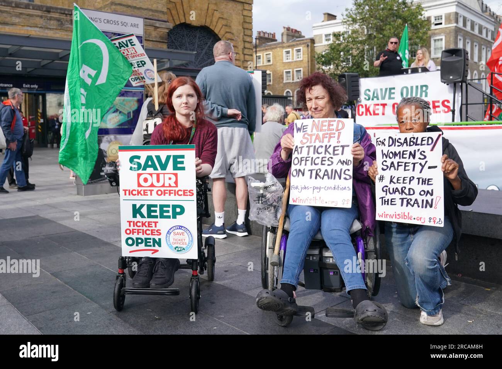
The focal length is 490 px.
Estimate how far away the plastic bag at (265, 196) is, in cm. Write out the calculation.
Edge pixels: (268, 172), (268, 227)
Real size ~ 37.8 cm
Size in pixels = 227 - 172 = 55 px
Distance from the camera = focal length * real size / size in pixels = 490 * 37.8 / 55 = 336.8 cm
